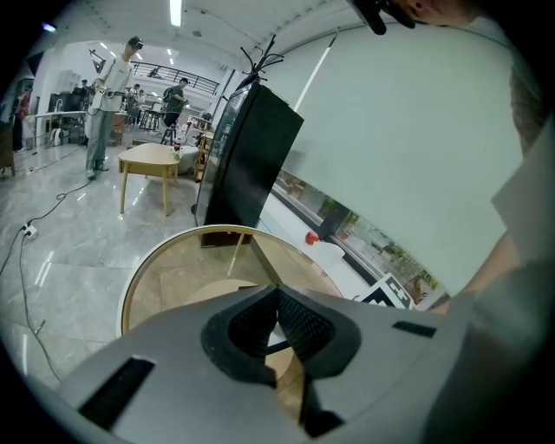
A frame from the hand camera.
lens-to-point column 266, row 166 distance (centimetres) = 78
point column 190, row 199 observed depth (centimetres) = 132
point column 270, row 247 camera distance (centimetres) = 58
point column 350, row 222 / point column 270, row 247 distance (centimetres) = 68
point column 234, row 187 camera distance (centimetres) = 75
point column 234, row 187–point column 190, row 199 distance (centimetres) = 93
